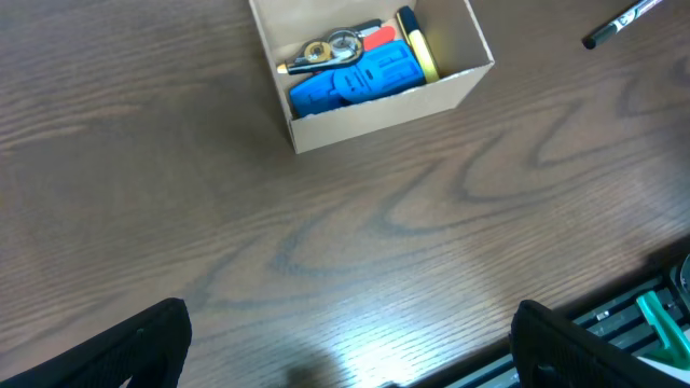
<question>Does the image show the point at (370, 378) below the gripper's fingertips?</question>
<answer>Yes.</answer>
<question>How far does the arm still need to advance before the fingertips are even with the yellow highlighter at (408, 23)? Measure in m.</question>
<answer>0.373 metres more.</answer>
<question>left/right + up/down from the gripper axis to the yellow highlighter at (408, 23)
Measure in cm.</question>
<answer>Move the gripper 6.9 centimetres right and 7.3 centimetres up.</answer>
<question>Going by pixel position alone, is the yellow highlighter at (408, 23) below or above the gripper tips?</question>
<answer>The yellow highlighter at (408, 23) appears above the gripper tips in the frame.</answer>
